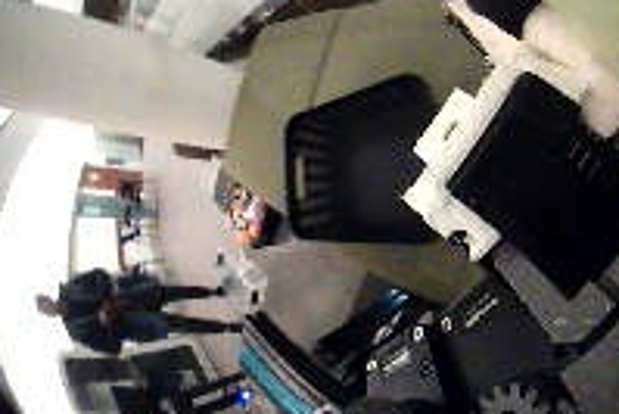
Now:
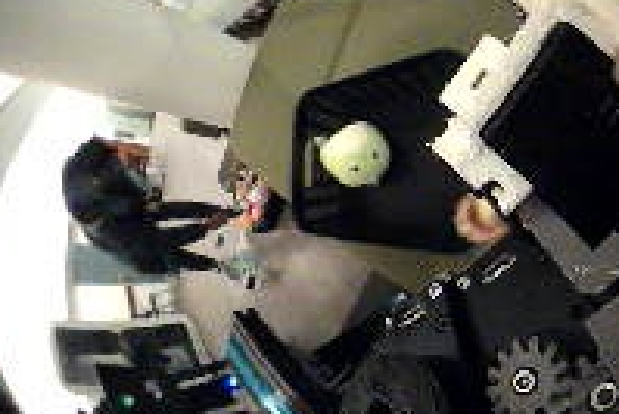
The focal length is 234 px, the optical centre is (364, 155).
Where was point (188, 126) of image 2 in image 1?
[178, 149]
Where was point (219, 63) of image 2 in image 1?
[207, 89]
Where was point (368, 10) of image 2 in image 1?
[345, 35]
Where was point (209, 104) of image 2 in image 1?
[200, 128]
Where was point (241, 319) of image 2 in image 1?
[251, 320]
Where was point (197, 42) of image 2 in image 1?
[184, 68]
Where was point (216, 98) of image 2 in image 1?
[206, 122]
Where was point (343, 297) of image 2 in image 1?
[345, 302]
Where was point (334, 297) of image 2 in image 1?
[336, 303]
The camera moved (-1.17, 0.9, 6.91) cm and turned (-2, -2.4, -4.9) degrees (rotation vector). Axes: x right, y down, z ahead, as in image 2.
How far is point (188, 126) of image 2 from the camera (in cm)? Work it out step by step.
Match in image 1: (178, 149)
Lens distortion: too large to triangulate
Depth ≈ 185.4 cm
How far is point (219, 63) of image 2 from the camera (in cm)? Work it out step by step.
Match in image 1: (207, 89)
Lens distortion: too large to triangulate
Depth ≈ 112.7 cm
